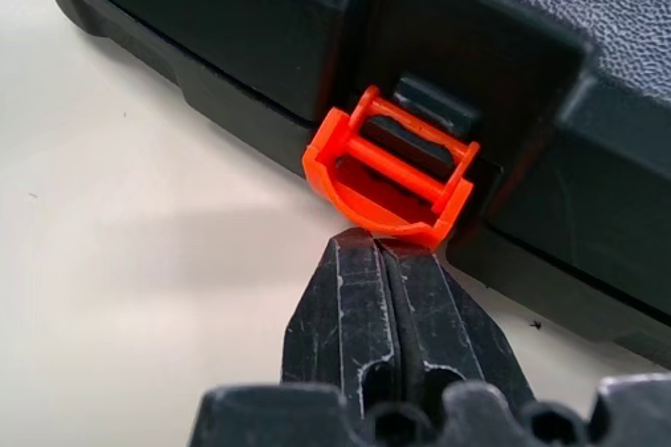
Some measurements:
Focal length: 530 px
gripper aperture needed for the orange latch? Answer in a sentence. Answer: I'd say 2.9 cm.
Estimate how far from the lens the orange latch is. Tell me briefly. Answer: Looks like 9.5 cm.
